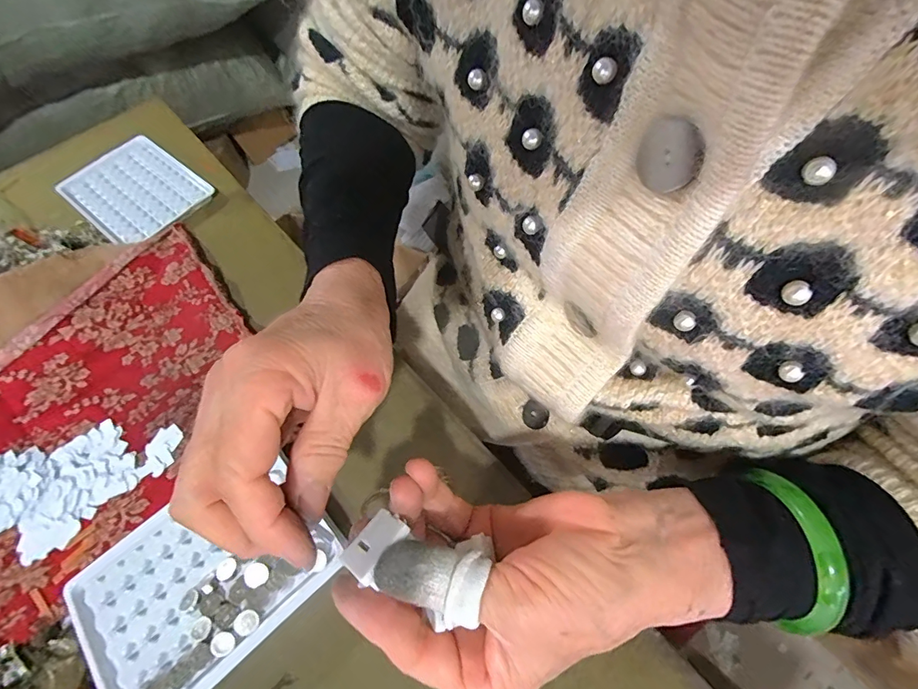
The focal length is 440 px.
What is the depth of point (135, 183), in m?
0.409
